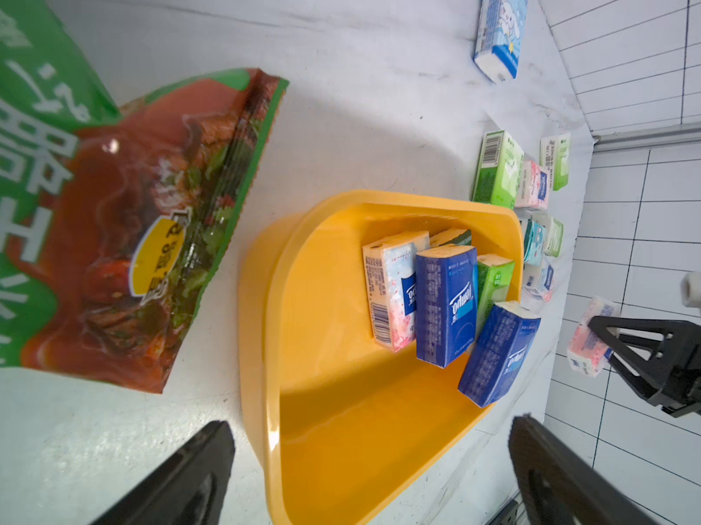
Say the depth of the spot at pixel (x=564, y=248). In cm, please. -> Maybe 58.9 centimetres.
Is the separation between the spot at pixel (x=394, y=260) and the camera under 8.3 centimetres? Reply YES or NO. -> NO
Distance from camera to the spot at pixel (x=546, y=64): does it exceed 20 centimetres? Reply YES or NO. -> YES
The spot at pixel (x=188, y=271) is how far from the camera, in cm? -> Close to 11.5 centimetres.
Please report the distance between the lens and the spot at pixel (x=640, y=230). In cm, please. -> It's about 60.8 centimetres away.
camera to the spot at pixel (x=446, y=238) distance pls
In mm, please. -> 237 millimetres or so.
